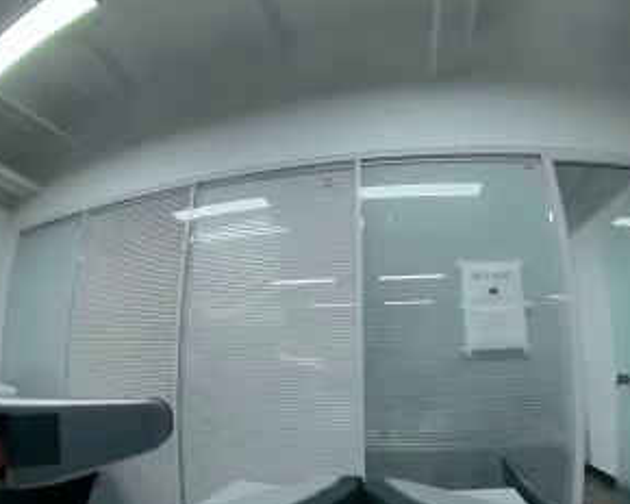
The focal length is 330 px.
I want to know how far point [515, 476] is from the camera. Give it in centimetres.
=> 80.1
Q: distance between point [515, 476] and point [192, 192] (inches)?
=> 91.1
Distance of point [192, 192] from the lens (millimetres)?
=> 2179
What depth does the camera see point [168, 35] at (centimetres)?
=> 241.1
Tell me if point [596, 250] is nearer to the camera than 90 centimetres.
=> no
